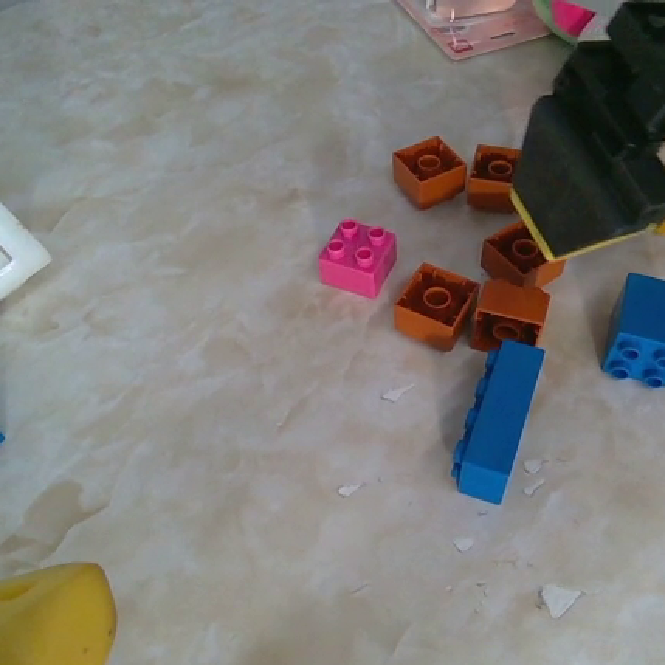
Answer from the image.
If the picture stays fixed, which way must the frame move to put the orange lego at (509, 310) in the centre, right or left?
right
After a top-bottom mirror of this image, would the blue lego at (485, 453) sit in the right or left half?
right
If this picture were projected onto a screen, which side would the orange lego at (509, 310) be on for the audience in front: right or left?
right
